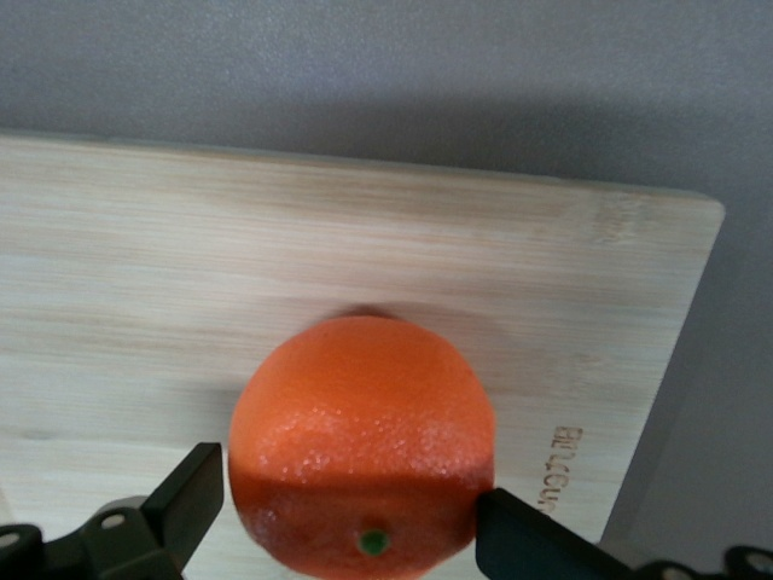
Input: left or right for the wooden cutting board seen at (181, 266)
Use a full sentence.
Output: To line up with the wooden cutting board seen at (181, 266), the gripper must shift left.
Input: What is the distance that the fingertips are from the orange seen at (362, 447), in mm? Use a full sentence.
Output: The separation between the fingertips and the orange seen at (362, 447) measures 58 millimeters.
